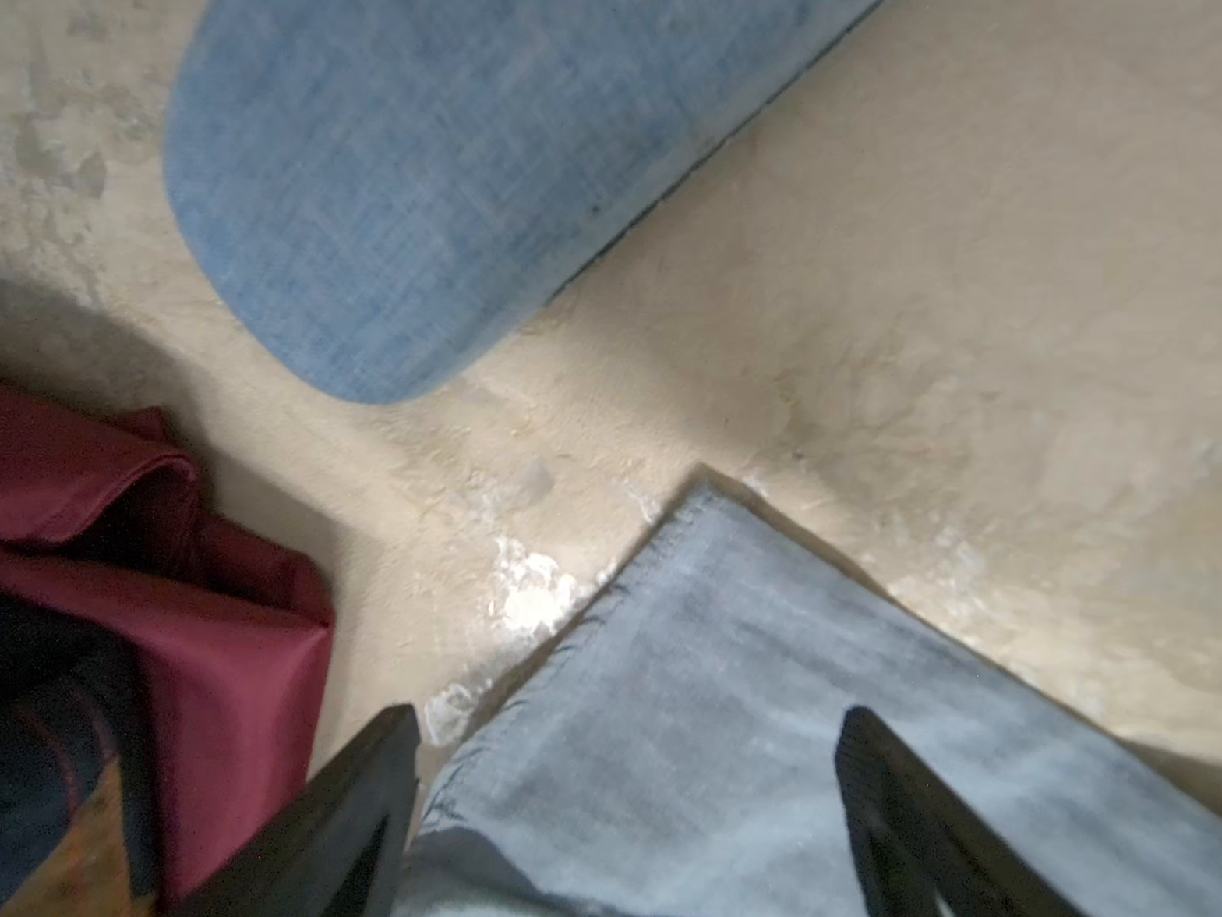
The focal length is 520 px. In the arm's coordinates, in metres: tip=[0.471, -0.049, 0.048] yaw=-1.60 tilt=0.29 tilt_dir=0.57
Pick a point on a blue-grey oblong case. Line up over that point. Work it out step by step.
Blue-grey oblong case: pixel (432, 171)
Going straight down, the gripper lands at: (639, 642)
Gap right in the picture ≈ -0.024 m
Gap up in the picture ≈ 0.087 m
Picture right, in the arm's axes = (cos(yaw), sin(yaw)) = (cos(-1.60), sin(-1.60)) = (-0.029, -1.000)
Picture up, in the arm's axes = (-sin(yaw), cos(yaw)) = (1.000, -0.029)
Move = gap right × picture right + gap up × picture up = -0.024 × (-0.029, -1.000) + 0.087 × (1.000, -0.029) = (0.088, 0.021) m
Target = tip + move = (0.471, -0.049) + (0.088, 0.021) = (0.559, -0.028) m
Length of the move = √(0.088² + 0.021²) = 0.090 m
Lined up already (within 0.02 m)? 0.090 ≥ 0.02, so no
